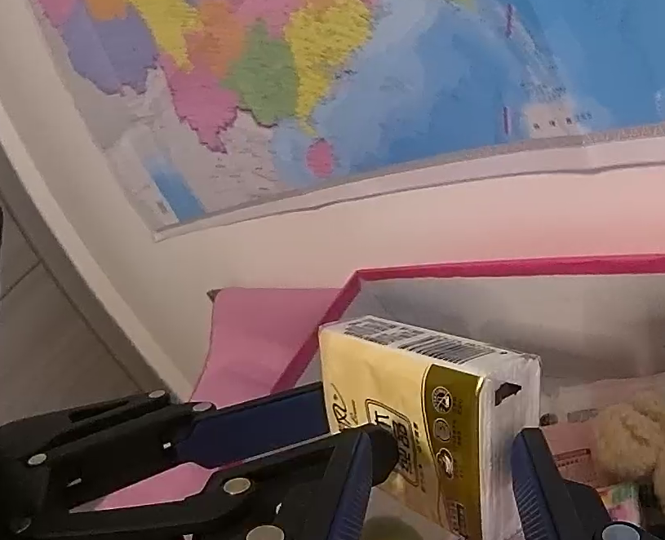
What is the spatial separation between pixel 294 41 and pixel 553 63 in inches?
6.70

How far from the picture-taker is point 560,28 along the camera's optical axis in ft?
0.608

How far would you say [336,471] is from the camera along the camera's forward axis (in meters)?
0.098

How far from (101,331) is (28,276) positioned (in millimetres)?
279

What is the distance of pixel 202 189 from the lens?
53.8 cm

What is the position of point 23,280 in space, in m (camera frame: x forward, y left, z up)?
(1.240, 0.892, -0.007)

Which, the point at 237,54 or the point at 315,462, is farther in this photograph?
the point at 237,54

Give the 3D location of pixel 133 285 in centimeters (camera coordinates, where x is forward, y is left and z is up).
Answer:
(116.5, 49.1, -2.8)

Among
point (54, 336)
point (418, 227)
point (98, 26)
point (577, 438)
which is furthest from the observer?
point (54, 336)

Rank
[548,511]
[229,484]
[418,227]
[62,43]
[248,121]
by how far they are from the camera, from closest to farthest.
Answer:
[548,511] < [229,484] < [418,227] < [248,121] < [62,43]

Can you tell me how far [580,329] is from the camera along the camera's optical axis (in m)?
0.233

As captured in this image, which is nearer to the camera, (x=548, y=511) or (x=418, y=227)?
(x=548, y=511)

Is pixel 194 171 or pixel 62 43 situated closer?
pixel 194 171

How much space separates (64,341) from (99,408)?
133.6 centimetres

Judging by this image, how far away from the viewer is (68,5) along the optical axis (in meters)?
0.509

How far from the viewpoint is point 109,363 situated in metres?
1.377

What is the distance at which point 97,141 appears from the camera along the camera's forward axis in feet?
2.307

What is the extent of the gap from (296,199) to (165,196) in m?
0.291

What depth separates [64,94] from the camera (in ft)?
2.317

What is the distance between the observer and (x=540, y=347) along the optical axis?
0.263m

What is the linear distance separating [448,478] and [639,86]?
17.8 cm

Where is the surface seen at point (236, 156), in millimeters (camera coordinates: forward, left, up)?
(443, 89, 102)

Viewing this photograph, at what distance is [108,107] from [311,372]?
1.630 ft
